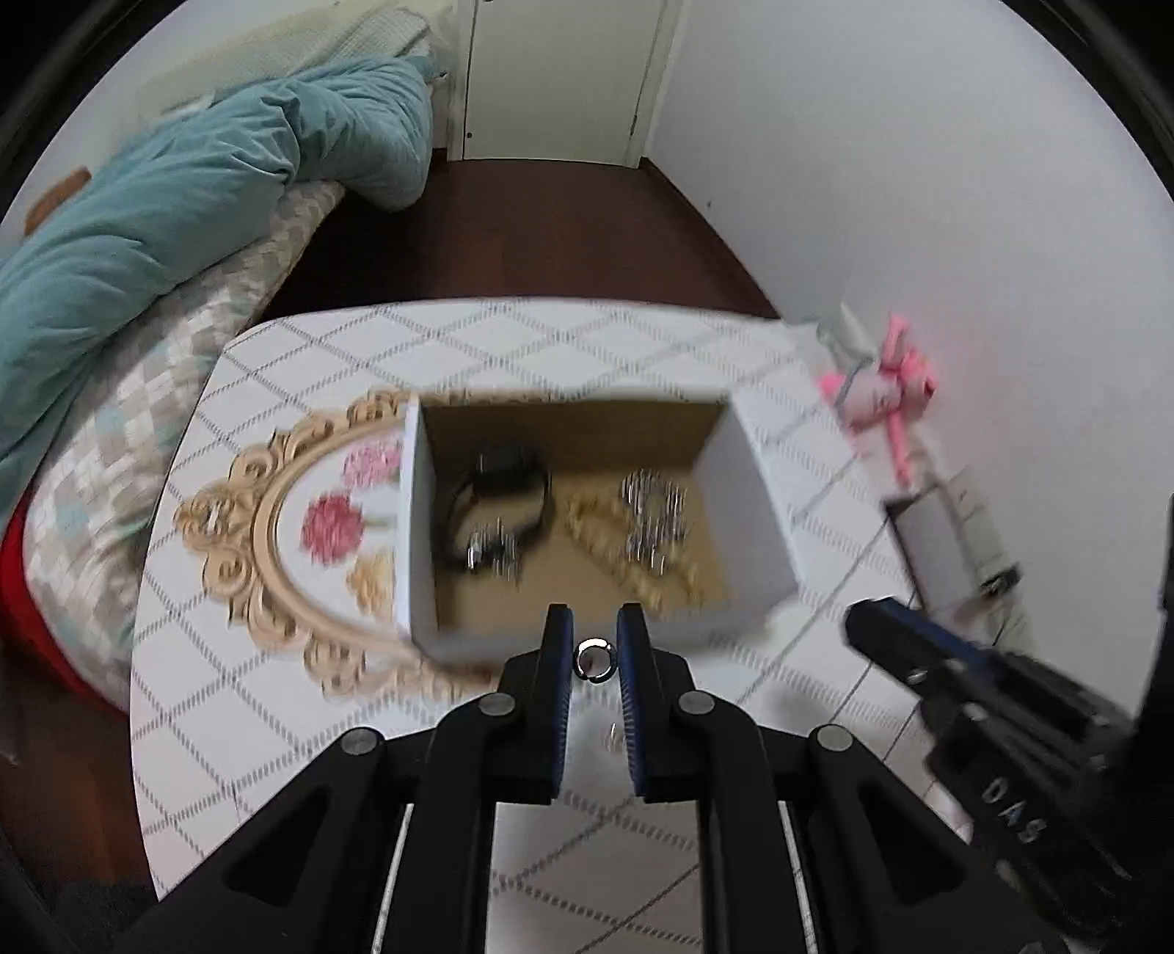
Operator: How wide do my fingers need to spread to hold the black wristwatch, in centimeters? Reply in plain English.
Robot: It's about 5.8 cm across.
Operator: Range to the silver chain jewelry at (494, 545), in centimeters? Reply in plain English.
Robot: Maybe 23.7 cm.
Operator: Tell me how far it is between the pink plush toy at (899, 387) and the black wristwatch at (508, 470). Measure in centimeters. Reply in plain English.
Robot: Just about 76.7 cm.
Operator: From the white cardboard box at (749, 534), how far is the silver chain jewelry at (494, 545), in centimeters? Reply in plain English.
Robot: approx 13.9 cm
